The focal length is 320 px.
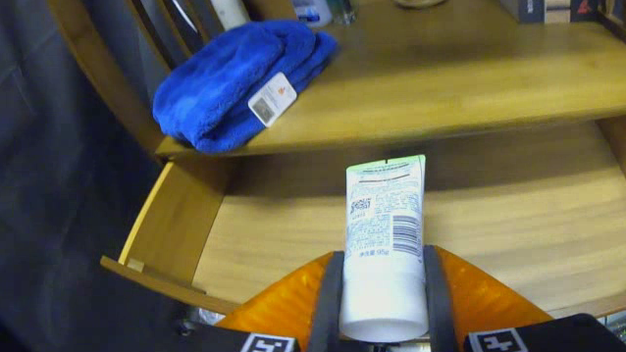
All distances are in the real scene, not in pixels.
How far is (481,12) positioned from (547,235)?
0.330m

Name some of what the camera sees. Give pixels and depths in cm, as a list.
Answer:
- tube (385, 243): 12.1 cm
- open drawer (532, 224): 25.8 cm
- blue towel (233, 81): 26.7 cm
- countertop (453, 96): 23.7 cm

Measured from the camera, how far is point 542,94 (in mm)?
198

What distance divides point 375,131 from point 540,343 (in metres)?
0.213

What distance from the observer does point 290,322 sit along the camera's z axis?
0.092 metres

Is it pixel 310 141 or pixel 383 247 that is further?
pixel 310 141

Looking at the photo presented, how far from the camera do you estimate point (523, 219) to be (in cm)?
26.6

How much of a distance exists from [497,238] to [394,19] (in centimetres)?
35.6

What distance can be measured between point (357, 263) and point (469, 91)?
0.199m

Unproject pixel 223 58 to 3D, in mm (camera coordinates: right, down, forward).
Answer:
(-103, -140, 319)

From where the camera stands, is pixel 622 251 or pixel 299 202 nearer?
pixel 622 251

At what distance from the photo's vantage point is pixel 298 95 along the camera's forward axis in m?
0.325

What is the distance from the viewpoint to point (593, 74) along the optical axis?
0.606 feet

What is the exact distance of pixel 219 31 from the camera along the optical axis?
451 mm

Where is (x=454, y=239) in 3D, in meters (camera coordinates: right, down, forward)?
(0.134, 0.076, 0.288)

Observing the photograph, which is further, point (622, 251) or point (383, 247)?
point (622, 251)

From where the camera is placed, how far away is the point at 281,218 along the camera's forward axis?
0.398 meters

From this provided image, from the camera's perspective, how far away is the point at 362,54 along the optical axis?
0.341 m
